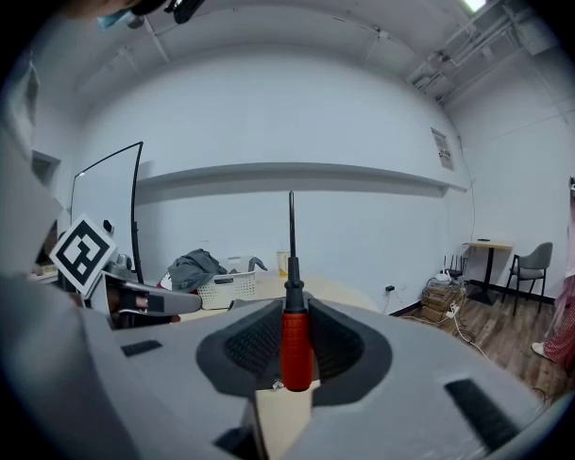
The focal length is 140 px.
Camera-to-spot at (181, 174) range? 856 millimeters
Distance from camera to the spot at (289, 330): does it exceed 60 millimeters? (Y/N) Y
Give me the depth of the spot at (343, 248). 1093 millimeters
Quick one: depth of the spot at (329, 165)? 947 millimeters
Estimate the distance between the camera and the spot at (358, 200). 1102 millimeters
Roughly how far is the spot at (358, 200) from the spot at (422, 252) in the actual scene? 1042 millimeters
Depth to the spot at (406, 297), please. 1179 millimeters
